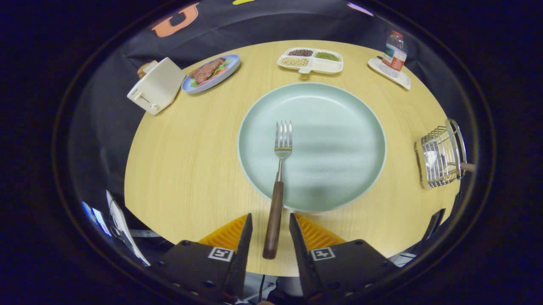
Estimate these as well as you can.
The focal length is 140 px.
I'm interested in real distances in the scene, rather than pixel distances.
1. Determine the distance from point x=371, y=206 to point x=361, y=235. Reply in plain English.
Estimated: 0.05 metres.
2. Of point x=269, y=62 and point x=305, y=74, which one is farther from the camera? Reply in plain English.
Point x=269, y=62 lies farther out.
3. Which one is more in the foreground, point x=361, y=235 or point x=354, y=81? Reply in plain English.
Closer: point x=361, y=235
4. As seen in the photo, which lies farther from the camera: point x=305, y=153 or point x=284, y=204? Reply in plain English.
Point x=305, y=153, I'd say.
